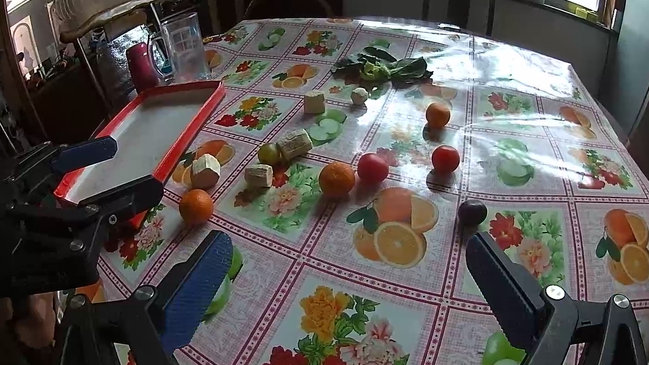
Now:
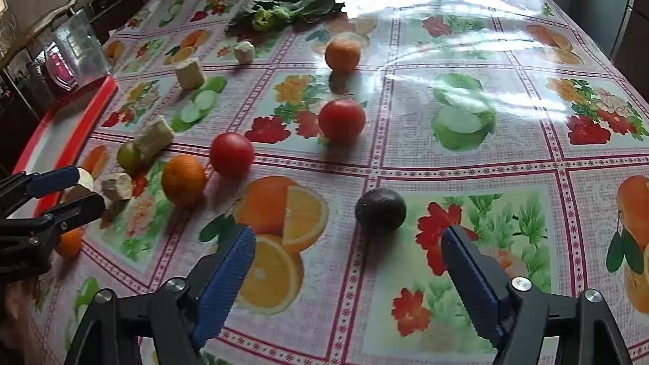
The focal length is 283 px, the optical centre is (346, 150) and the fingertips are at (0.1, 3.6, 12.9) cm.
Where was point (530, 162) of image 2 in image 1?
[553, 196]
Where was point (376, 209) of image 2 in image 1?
[473, 210]
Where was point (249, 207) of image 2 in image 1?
[386, 204]
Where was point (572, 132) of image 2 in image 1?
[580, 181]
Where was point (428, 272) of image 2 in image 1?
[497, 249]
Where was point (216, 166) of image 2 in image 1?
[361, 175]
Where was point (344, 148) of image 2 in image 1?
[443, 176]
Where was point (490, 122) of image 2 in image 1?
[532, 172]
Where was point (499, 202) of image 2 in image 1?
[535, 215]
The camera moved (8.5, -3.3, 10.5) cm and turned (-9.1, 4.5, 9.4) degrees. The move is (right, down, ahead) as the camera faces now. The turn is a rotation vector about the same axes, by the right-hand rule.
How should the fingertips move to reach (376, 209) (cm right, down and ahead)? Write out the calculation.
Same point in image 1: (473, 210)
Lens distortion: too large to triangulate
Estimated depth ~ 14.5 cm
Right of the camera = (x - centre x) * depth / focal length = (376 - 346) * 14.5 / 283 = 1.5 cm
Down from the camera = (y - centre y) * depth / focal length = (209 - 150) * 14.5 / 283 = 3.0 cm
From the fingertips = (right, down, depth) - fingertips = (1.5, 3.0, 14.5) - (0.1, 3.6, 12.9) = (1.4, -0.6, 1.6) cm
If I closed now, would that point be between the fingertips? no
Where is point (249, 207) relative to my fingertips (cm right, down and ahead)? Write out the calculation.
Same point in image 1: (386, 204)
Lens distortion: small
Corrected for the turn = (386, 204) rotated by (9.1, -4.5, -9.4) degrees = (368, 153)
Shift in x = 368 - 249 = 119 px
Pixels from centre = 368 - 346 = 22 px
Depth = (focal length * move right - pixels from centre * move ahead) / shift = (283 * 8.5 - 22 * 10.5) / 119 = (2405.5 - 231) / 119 = 2174.5 / 119 = 18.3 cm
Right of the camera ~ -6.6 cm
Down from the camera ~ 4.0 cm
From the fingertips = (right, down, depth) - fingertips = (-6.6, 4.0, 18.3) - (0.1, 3.6, 12.9) = (-6.7, 0.4, 5.4) cm
If I closed now, would that point be between the fingertips? no
